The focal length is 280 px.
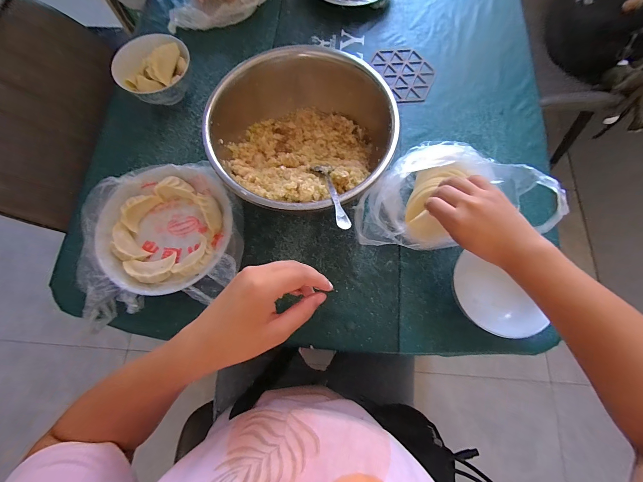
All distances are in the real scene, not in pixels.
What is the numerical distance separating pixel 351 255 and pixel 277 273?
0.205m

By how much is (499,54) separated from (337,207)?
498mm

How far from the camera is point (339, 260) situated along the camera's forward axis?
0.428m

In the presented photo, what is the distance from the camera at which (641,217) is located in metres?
1.066

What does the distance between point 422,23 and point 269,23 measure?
312mm

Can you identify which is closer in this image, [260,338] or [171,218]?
[260,338]

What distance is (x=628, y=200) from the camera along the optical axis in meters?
1.097

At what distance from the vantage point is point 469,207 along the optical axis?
31.3 cm

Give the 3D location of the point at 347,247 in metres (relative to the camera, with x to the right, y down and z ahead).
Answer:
(0.040, 0.009, 0.433)

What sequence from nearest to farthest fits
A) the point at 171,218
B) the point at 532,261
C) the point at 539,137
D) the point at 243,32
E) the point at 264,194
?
the point at 532,261
the point at 264,194
the point at 171,218
the point at 539,137
the point at 243,32

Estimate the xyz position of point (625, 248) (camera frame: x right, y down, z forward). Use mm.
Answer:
(1218, 32, 1127)

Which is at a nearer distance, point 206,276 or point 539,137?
point 206,276

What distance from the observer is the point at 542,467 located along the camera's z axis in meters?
0.941

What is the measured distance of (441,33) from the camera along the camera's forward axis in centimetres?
56.3

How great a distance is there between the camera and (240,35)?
576mm

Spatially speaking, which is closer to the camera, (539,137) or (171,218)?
(171,218)

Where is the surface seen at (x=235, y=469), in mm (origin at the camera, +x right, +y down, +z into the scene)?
(-66, 174, 214)

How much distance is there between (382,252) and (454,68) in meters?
0.389

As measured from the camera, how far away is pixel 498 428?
1.002m

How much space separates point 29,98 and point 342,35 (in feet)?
2.015

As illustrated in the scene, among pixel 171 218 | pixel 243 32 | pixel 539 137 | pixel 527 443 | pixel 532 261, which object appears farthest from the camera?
pixel 527 443

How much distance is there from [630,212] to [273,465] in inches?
60.82

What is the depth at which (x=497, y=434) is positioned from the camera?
1.002 meters
